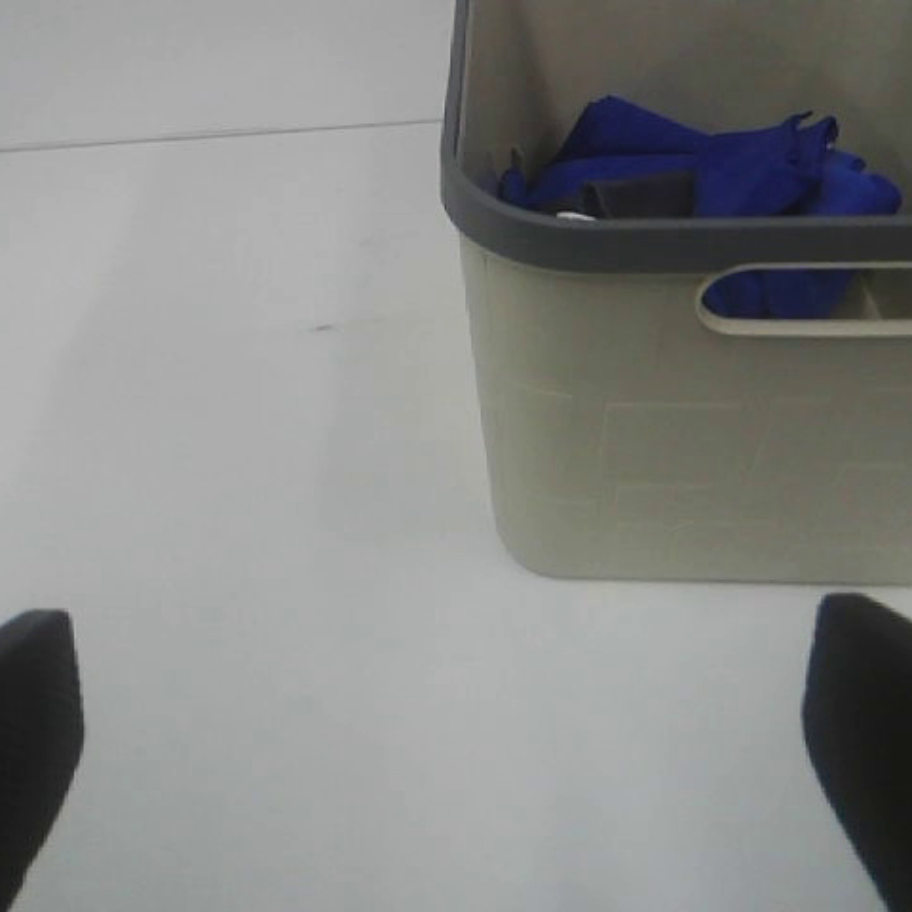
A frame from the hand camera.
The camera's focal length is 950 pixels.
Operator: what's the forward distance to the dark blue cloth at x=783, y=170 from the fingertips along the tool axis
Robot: ~0.351 metres
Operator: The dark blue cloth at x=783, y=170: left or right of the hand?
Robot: right
